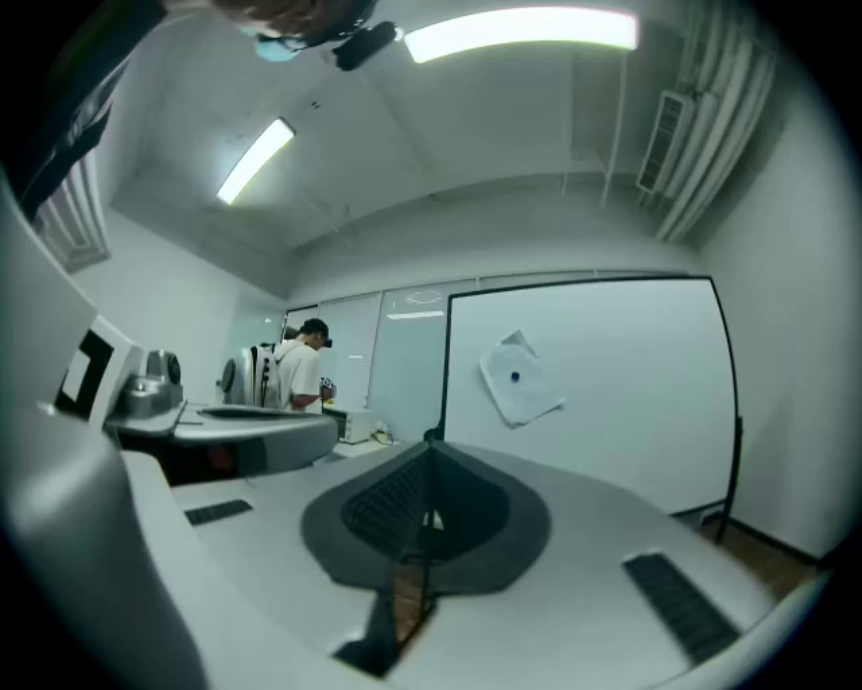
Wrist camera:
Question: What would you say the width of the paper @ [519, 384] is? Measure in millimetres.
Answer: 201

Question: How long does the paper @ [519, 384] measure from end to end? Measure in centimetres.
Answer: 29.3

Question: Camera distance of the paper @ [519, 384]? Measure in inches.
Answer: 26.5

